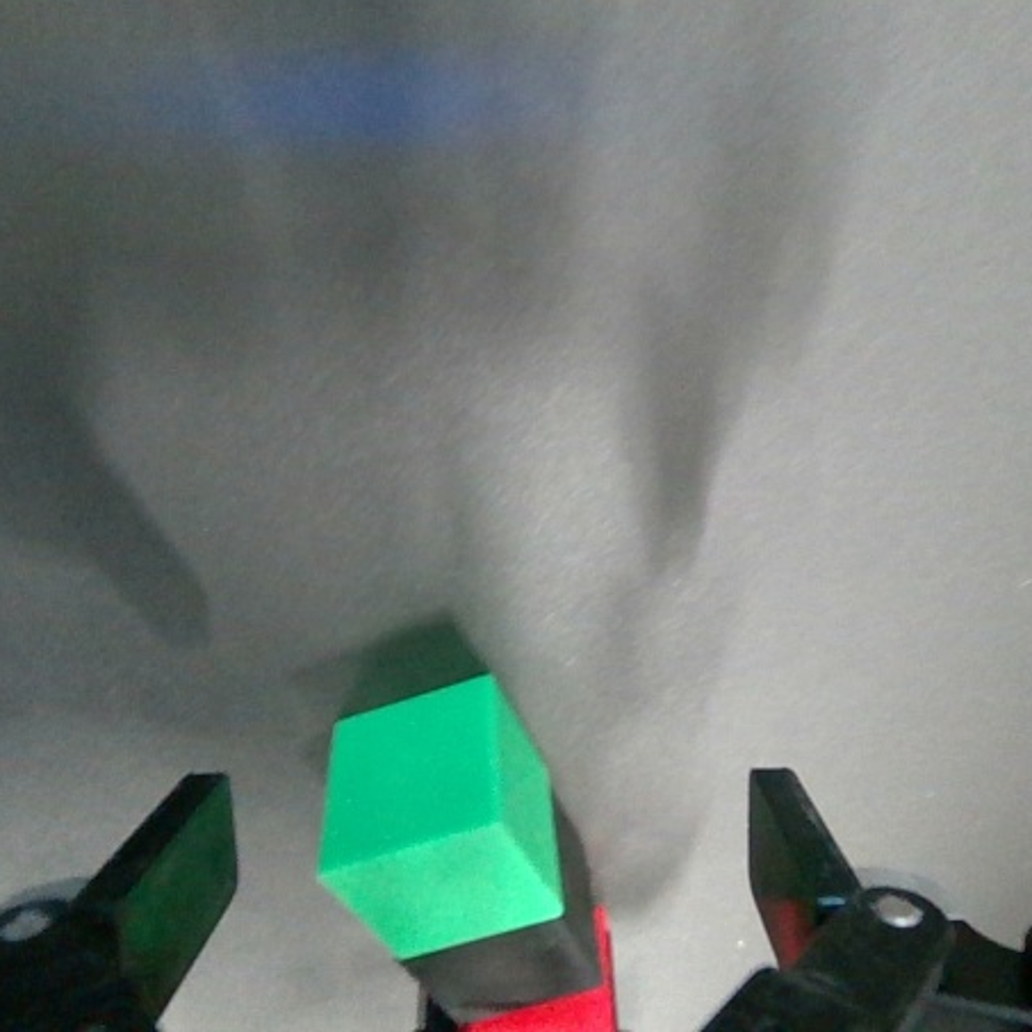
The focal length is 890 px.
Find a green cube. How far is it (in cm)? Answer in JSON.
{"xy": [438, 844], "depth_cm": 14.6}
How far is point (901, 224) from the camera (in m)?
0.127
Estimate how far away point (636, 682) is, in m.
0.182
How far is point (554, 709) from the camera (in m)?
0.184
